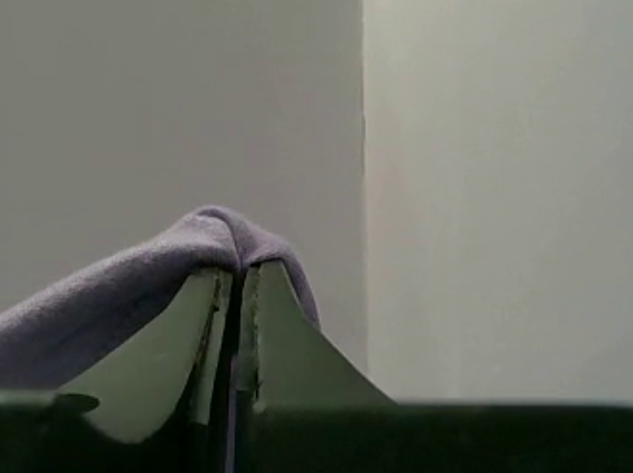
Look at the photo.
* **plain lavender-purple cloth t-shirt in frame:** 1.
* **the spot at pixel (318, 295) depth estimate:** 893 millimetres.
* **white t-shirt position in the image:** Can't see any white t-shirt.
* **range to the spot at pixel (555, 258):** 553 millimetres.
* **the white side wall @ (622, 131) depth:** 477 millimetres.
